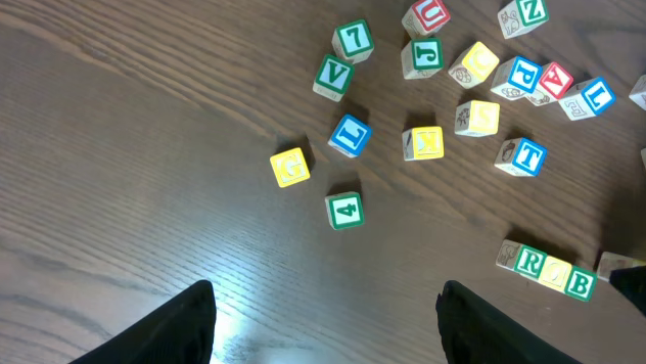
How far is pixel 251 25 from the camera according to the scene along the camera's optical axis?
333 millimetres

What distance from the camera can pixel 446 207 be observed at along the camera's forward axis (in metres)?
0.35

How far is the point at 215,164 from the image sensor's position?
331mm

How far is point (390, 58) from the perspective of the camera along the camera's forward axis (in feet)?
1.14

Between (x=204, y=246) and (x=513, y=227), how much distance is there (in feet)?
1.08

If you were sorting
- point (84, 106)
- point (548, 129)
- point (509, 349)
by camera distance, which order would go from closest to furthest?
point (509, 349)
point (84, 106)
point (548, 129)

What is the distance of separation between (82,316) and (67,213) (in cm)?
10.2

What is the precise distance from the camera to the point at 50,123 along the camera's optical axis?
31.6 centimetres

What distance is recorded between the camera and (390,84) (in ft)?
1.14

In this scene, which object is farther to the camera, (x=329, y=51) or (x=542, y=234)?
(x=542, y=234)

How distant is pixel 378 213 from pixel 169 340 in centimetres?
29.2

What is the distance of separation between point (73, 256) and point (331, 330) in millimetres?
266

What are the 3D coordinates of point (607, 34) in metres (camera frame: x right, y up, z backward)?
(0.321, 0.167, -0.370)

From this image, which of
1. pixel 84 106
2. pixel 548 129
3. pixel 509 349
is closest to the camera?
pixel 509 349

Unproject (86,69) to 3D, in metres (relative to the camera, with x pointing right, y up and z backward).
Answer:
(-0.229, 0.109, -0.319)

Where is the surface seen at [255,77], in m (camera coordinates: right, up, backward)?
(-0.068, 0.105, -0.334)

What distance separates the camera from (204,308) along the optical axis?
89 mm

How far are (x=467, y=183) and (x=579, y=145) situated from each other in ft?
0.46

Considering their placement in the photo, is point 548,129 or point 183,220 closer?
point 183,220

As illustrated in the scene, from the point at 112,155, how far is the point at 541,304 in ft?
1.57

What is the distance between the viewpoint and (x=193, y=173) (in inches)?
12.96

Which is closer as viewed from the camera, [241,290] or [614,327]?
[241,290]

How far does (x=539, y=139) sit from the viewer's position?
0.36 meters
